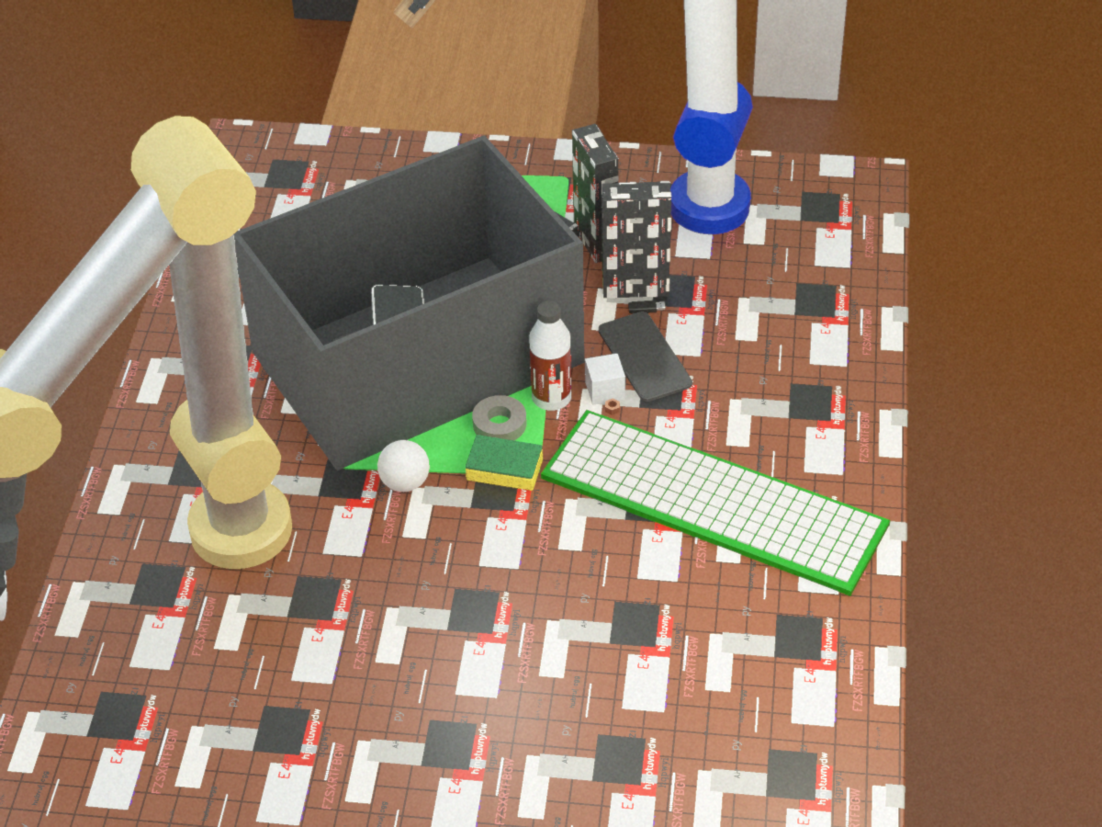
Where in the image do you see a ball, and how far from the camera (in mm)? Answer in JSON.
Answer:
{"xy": [403, 466], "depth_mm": 2759}

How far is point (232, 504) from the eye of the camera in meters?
2.673

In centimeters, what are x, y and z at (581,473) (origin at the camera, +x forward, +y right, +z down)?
(280.1, 4.0, 7.8)

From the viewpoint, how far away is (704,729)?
8.336 feet

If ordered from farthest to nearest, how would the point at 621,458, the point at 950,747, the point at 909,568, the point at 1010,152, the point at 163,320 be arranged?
1. the point at 1010,152
2. the point at 909,568
3. the point at 950,747
4. the point at 163,320
5. the point at 621,458

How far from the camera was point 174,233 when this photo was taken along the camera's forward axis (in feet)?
7.673

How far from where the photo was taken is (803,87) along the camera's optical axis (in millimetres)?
4799

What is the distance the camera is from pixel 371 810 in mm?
2473

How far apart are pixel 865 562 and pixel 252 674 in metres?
0.769

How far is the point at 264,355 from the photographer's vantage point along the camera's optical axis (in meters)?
2.937

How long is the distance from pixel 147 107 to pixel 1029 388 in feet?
6.733

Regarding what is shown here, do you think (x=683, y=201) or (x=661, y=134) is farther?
(x=661, y=134)

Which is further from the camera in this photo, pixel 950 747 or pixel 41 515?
pixel 41 515

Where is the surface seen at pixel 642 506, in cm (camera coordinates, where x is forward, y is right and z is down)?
(276.4, 11.7, 11.9)

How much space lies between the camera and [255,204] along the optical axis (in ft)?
10.532

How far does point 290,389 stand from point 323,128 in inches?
23.90

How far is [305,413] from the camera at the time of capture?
9.389 ft

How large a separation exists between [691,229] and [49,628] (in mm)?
1090
